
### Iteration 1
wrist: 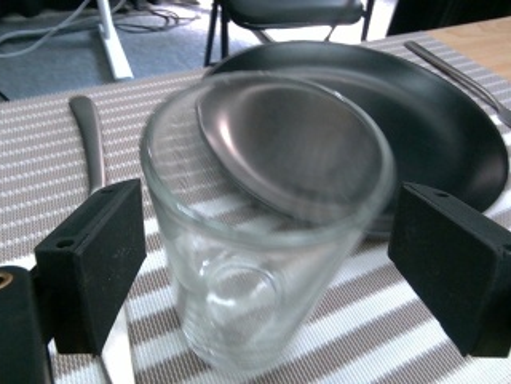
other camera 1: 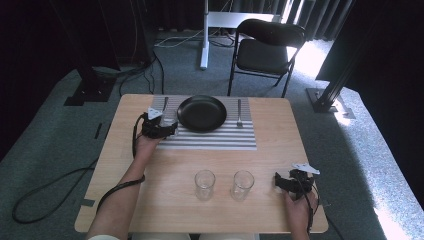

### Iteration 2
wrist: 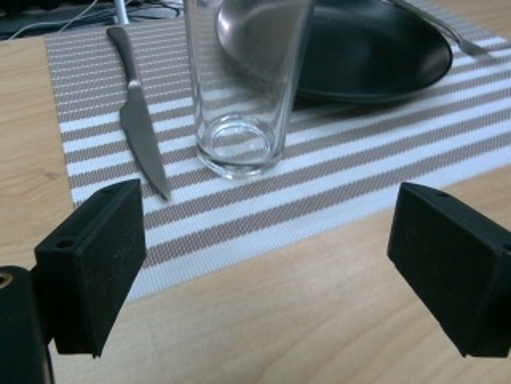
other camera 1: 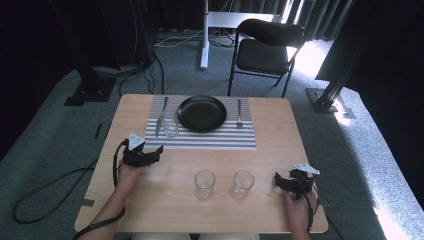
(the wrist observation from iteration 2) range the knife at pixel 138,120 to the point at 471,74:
30.2 centimeters
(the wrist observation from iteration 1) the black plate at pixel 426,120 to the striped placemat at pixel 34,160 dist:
28.5 centimeters
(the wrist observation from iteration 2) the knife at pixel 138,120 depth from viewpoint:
24.3 centimeters
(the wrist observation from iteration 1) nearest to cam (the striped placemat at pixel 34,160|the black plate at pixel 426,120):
the striped placemat
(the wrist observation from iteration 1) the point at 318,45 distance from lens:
30.2 centimeters
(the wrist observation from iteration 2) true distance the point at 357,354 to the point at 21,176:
21.2 centimeters
